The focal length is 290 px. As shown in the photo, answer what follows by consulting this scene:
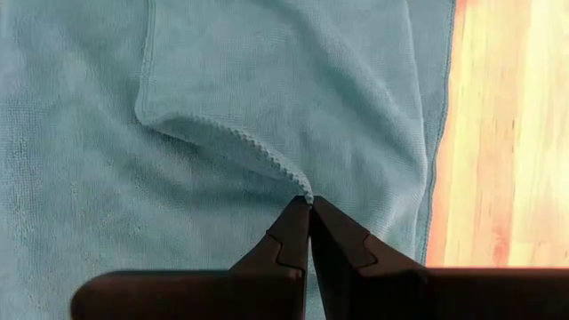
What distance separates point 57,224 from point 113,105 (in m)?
0.059

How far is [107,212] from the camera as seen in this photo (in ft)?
0.426

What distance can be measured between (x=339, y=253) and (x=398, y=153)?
9.6cm

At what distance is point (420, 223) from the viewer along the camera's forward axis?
16.6 centimetres

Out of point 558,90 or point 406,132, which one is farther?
point 558,90

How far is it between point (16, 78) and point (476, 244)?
264 millimetres

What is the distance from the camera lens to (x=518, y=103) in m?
0.186

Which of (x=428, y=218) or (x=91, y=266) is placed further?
(x=428, y=218)

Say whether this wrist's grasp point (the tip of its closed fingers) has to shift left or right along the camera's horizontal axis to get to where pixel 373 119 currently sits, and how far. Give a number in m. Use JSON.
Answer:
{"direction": "right", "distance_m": 0.036}

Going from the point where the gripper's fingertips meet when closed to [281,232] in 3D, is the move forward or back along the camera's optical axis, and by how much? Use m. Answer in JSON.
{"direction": "back", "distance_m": 0.036}

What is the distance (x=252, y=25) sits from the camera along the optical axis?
0.144 meters

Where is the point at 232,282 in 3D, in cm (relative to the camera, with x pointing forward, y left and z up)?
(3.4, 0.6, -1.4)

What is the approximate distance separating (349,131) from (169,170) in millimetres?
90

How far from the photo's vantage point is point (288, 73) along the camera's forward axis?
146 mm

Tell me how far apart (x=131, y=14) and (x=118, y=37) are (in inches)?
0.50

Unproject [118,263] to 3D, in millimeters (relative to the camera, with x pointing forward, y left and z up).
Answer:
(130, 75, -47)

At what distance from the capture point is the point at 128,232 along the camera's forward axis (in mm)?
131

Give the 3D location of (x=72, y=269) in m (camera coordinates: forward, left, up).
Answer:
(0.128, 0.094, -0.049)

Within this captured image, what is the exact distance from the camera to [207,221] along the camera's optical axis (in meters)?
0.138

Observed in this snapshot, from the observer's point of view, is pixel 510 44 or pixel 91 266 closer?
pixel 91 266

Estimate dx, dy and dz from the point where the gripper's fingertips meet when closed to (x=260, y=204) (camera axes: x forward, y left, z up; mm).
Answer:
(30, 21, -3)

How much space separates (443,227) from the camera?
7.05 inches

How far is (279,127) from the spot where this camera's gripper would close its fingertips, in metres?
0.050

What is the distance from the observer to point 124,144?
0.132m

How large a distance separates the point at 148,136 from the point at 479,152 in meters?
0.196
